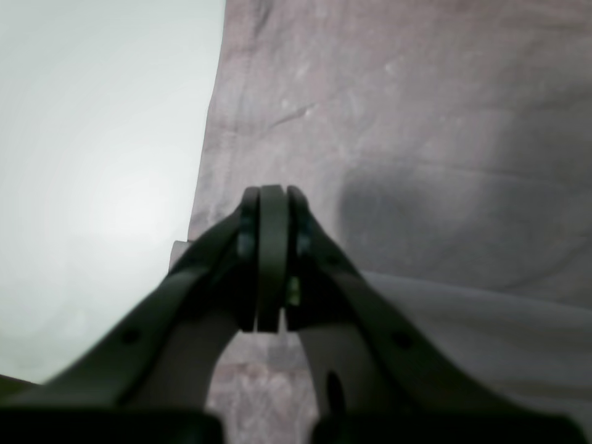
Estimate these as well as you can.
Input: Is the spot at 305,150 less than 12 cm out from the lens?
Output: no
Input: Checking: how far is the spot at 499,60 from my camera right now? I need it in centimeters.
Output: around 19.6 cm
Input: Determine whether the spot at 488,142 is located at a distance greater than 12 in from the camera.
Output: no
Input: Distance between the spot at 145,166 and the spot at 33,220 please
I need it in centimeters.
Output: around 7.9 cm
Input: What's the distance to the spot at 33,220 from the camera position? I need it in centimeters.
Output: around 19.6 cm
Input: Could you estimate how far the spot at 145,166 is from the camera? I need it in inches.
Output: around 7.7 in
